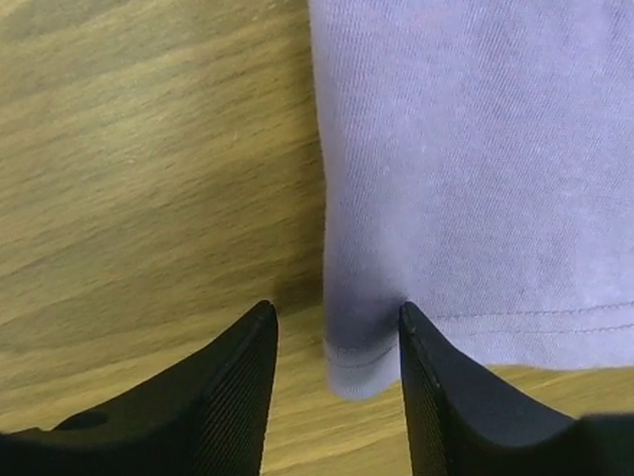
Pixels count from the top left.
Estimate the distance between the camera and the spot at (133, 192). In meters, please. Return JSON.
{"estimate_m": 0.135}
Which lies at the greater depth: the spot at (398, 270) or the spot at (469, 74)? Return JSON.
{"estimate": "spot at (398, 270)"}
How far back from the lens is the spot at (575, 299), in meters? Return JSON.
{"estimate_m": 0.146}
